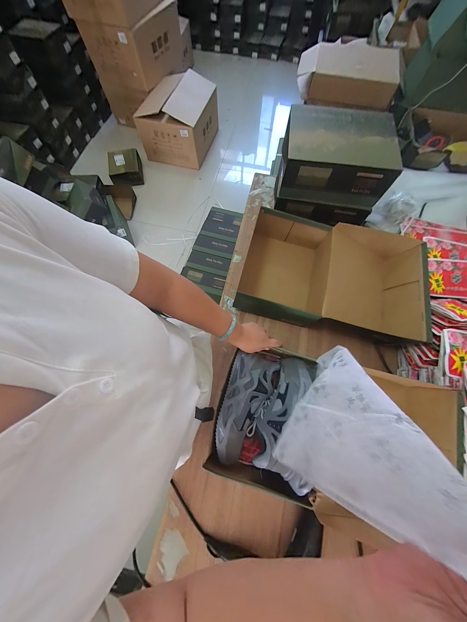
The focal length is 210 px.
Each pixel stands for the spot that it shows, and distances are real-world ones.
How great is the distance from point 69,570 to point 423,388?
725 mm

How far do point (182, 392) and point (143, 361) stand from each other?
0.089 m

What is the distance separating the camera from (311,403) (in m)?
0.356

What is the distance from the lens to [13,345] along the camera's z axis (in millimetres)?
141

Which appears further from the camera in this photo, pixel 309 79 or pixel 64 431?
pixel 309 79

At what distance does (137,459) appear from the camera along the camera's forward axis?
18.8 centimetres

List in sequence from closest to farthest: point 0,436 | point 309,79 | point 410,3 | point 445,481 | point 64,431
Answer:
1. point 0,436
2. point 64,431
3. point 445,481
4. point 309,79
5. point 410,3

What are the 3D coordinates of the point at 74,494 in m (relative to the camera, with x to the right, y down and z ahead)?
(-0.113, 0.131, 0.148)

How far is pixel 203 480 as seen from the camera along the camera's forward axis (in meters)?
0.550

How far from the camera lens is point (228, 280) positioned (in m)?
0.760

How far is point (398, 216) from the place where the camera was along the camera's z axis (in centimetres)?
77.1

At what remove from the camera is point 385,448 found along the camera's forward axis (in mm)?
237

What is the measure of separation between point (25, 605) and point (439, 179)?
1377 mm

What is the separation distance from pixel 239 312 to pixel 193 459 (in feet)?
1.465

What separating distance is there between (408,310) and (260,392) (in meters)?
0.501

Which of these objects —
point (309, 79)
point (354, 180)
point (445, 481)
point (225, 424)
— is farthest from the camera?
point (309, 79)

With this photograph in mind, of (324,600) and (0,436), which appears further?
(324,600)

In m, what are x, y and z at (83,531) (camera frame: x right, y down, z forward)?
(-0.105, 0.155, 0.146)

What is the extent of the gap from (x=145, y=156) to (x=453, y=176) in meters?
2.396

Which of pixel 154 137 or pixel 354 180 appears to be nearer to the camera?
pixel 354 180

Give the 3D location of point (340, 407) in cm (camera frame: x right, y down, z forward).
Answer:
(16.5, 14.9, 32.0)

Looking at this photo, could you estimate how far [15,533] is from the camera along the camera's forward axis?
0.123 metres

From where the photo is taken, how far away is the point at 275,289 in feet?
2.519
